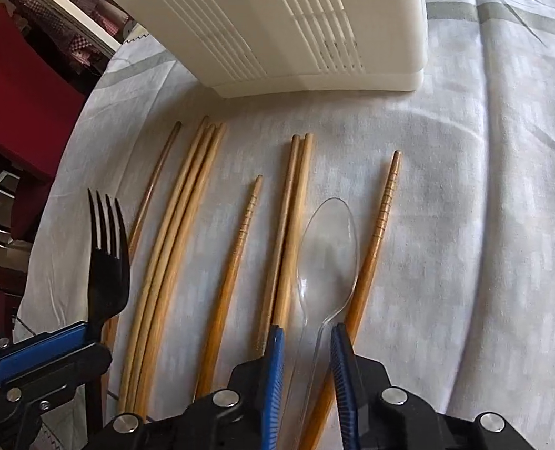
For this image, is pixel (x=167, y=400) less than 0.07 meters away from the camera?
No
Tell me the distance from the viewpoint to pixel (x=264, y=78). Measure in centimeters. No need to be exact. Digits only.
17
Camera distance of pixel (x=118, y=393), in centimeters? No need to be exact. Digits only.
17
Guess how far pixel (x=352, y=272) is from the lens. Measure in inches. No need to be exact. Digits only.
5
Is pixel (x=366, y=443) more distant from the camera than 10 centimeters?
No
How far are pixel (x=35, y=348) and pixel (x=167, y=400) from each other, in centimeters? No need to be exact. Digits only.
8
